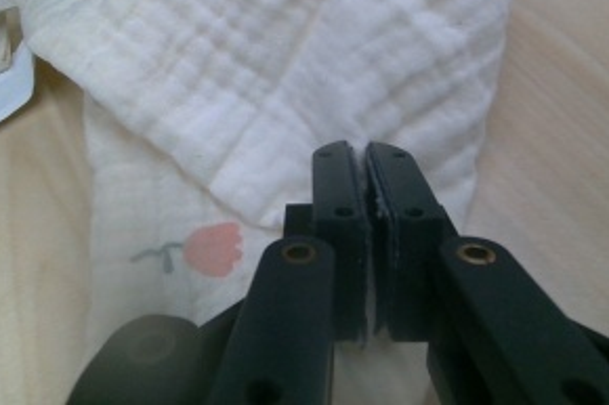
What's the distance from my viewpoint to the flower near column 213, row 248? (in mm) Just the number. 94
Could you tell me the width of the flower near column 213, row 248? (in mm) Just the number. 12
